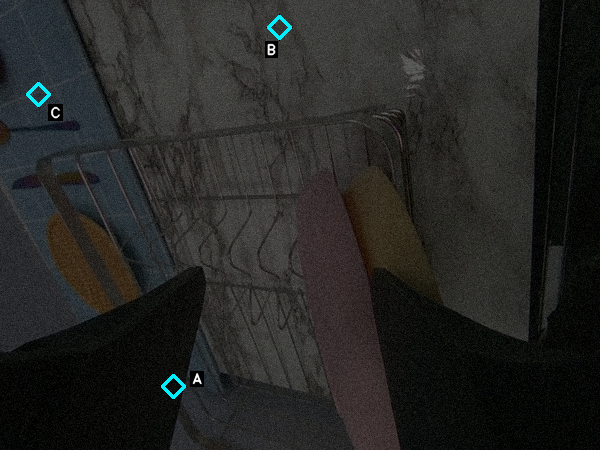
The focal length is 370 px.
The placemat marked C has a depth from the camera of 43.9cm.
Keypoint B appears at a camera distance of 28.1cm.
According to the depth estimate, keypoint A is 11.4cm from the camera.
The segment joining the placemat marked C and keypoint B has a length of 34.1cm.
